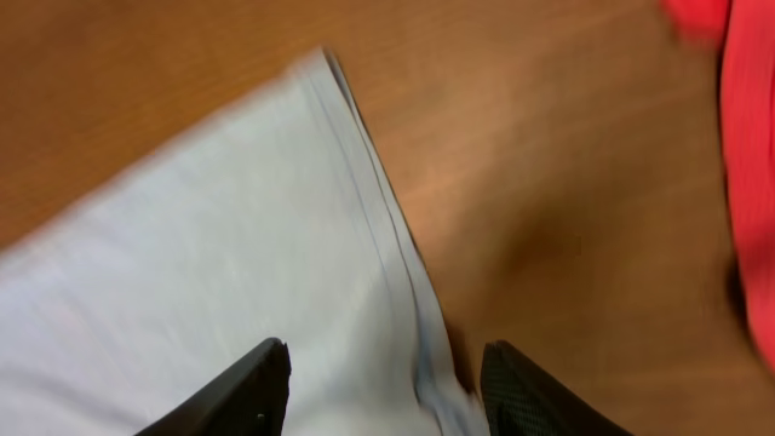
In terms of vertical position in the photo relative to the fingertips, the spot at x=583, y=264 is further up.
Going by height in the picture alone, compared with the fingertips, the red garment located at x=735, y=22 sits higher.
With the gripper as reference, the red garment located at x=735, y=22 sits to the right.
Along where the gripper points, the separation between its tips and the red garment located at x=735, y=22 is 0.060 meters.
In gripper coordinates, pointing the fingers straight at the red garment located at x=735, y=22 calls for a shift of 0.105 meters to the right and 0.075 meters up.
